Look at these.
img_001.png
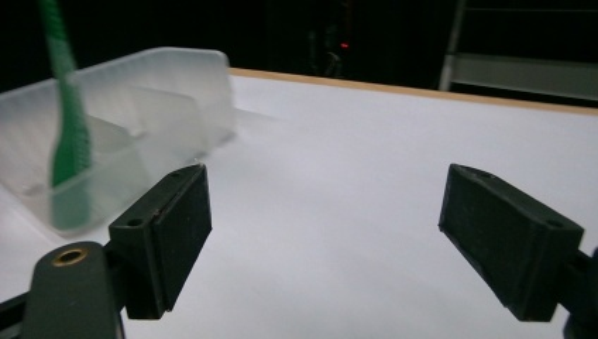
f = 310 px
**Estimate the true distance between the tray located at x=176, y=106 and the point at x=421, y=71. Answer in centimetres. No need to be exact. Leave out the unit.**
162

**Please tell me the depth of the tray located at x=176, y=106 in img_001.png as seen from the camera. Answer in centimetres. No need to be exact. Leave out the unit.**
33

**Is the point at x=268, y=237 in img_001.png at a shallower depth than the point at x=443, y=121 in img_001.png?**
yes

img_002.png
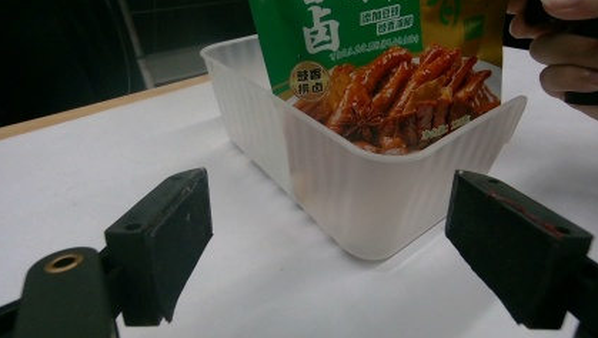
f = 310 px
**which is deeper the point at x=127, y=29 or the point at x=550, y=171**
point at x=127, y=29

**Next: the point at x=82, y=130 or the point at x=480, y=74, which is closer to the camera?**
point at x=480, y=74

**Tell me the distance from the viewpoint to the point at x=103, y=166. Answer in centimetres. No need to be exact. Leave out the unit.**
30

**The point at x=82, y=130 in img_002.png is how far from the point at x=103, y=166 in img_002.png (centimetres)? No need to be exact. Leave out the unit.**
10

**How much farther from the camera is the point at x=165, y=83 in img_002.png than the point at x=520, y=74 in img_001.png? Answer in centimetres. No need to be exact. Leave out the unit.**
26

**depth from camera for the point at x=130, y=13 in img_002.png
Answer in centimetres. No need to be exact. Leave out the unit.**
142

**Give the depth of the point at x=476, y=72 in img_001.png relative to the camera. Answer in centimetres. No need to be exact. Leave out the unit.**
149

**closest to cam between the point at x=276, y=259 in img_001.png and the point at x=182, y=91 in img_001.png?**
point at x=276, y=259 in img_001.png

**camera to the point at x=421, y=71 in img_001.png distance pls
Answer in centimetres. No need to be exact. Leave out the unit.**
166

